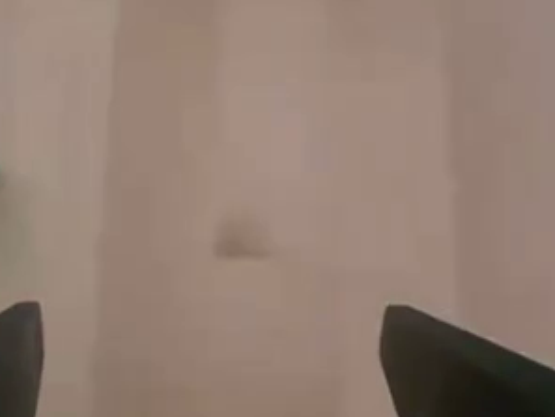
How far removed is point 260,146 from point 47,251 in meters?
0.097

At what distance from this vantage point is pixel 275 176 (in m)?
0.253

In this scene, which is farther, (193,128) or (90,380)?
(193,128)

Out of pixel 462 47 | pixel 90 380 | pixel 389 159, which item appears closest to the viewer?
pixel 90 380

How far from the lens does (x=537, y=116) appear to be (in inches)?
10.94

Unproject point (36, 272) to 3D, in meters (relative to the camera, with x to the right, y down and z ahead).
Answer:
(-0.095, 0.025, 0.226)

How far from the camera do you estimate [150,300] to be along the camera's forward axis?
230mm

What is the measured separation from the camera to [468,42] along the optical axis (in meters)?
0.284

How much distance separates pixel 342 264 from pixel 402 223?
1.18 inches

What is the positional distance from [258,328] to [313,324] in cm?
2.1

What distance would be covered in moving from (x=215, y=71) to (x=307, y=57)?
1.58 inches

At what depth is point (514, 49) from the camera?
0.286m

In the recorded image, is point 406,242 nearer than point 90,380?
No

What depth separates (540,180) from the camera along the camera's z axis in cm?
26.9

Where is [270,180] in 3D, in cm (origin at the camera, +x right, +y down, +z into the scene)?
(-0.4, -1.1, 25.2)

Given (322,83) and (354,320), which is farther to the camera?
(322,83)

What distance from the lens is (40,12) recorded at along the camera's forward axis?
0.854 ft

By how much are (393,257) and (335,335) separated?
0.039m

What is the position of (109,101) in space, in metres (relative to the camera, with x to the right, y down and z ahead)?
(-0.072, -0.046, 0.252)

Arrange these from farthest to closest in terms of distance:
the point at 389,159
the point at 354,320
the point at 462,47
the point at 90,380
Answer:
the point at 462,47, the point at 389,159, the point at 354,320, the point at 90,380

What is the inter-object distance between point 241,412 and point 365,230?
0.086 m

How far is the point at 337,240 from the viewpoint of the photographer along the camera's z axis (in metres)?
0.248

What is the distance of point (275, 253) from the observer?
0.243m
